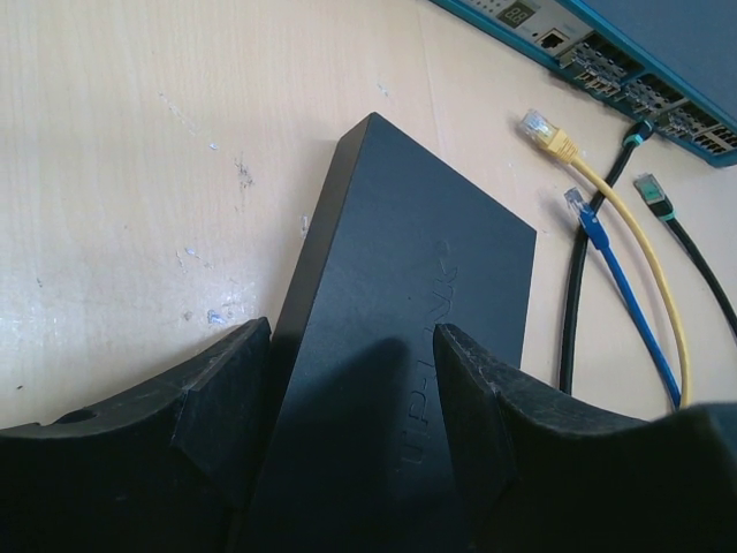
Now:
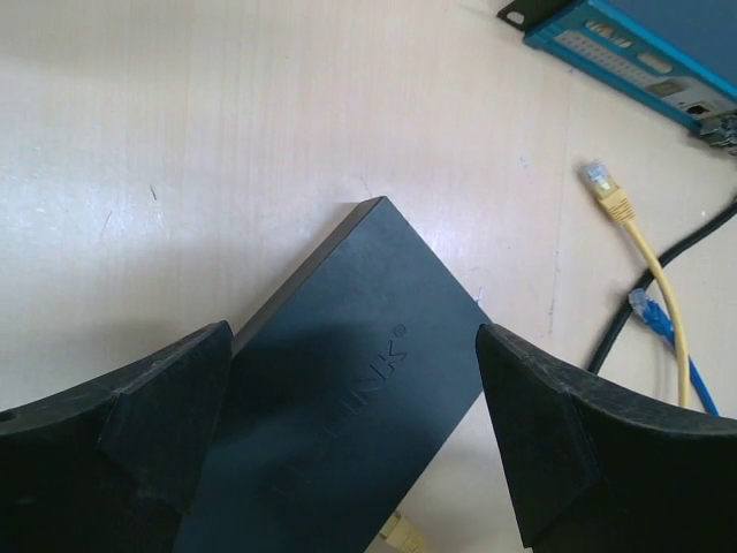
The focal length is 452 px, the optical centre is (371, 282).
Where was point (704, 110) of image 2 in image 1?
[558, 40]
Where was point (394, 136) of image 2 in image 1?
[204, 50]
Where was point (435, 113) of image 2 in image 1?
[258, 27]
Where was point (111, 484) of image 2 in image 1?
on the gripper
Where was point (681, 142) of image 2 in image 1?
[545, 81]
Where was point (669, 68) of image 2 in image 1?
out of view
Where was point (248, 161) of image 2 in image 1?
out of view
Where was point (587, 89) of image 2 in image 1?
[438, 19]
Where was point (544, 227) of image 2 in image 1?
hidden
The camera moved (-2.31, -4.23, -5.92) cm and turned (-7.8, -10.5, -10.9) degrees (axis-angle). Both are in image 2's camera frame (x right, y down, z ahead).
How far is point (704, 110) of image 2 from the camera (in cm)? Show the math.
In image 1: (558, 40)
Lens distortion: small
Without the rotation = (558, 40) rotated by (7.8, 10.5, 10.9) degrees = (748, -23)
Disparity in y = -23 − 110 = -133 px
Pixels from centre = -23 − 282 = -305 px
Depth = (focal length × move down − pixels from centre × move ahead) ÷ disparity = (452 × (-4.23) − (-305) × (-5.92)) ÷ (-133) = (-1911.96 − 1805.6) ÷ (-133) = -3717.56 ÷ (-133) = 28.0 cm
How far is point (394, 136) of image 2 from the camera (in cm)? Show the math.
In image 1: (204, 50)
Lens distortion: small
Without the rotation = (204, 50) rotated by (7.8, 10.5, 10.9) degrees = (336, -43)
Disparity in y = -43 − 136 = -179 px
Pixels from centre = -43 − 282 = -325 px
Depth = (focal length × move down − pixels from centre × move ahead) ÷ disparity = (452 × (-4.23) − (-325) × (-5.92)) ÷ (-179) = (-1911.96 − 1924) ÷ (-179) = -3835.96 ÷ (-179) = 21.4 cm
